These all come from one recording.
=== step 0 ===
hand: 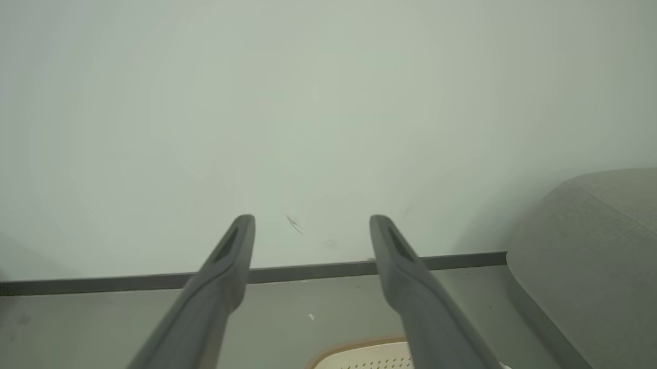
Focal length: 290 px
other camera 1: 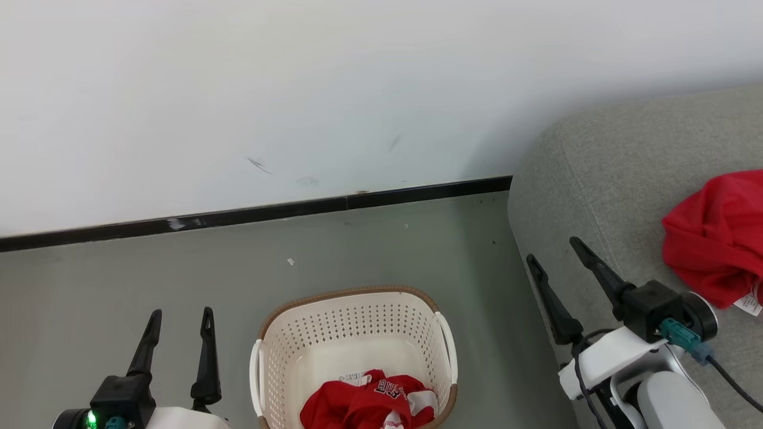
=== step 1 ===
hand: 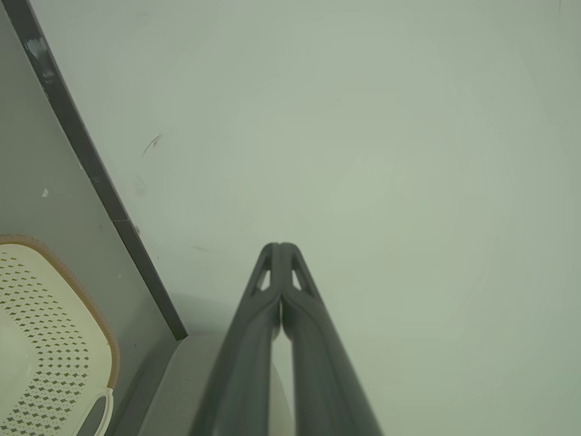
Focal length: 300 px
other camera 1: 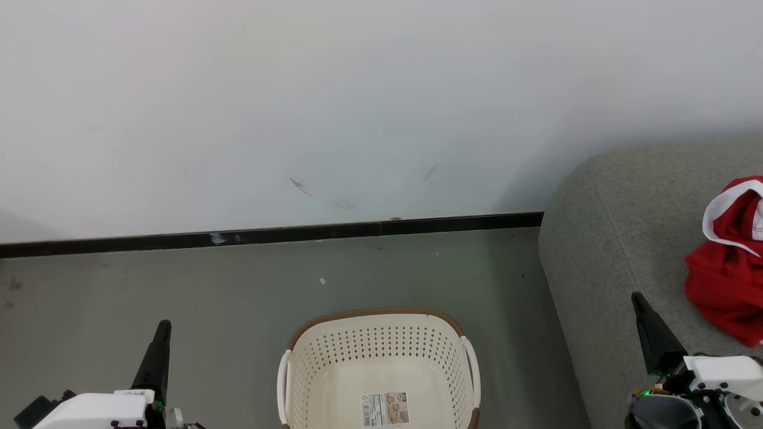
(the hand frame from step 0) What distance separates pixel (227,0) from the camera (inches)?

16.3 inches

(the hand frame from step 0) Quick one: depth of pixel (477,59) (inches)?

19.6 inches

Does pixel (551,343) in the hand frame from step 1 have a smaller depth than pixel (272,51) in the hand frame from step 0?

no

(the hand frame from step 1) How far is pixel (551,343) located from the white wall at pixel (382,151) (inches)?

26.4 inches

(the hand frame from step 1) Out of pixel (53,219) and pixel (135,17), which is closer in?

pixel (135,17)

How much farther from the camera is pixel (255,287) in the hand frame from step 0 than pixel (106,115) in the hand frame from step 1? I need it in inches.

5.8 inches

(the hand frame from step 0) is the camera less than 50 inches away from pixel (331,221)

yes

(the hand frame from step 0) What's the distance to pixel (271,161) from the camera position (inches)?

21.8 inches

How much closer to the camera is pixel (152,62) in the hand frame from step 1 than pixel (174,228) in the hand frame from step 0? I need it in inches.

5.0 inches

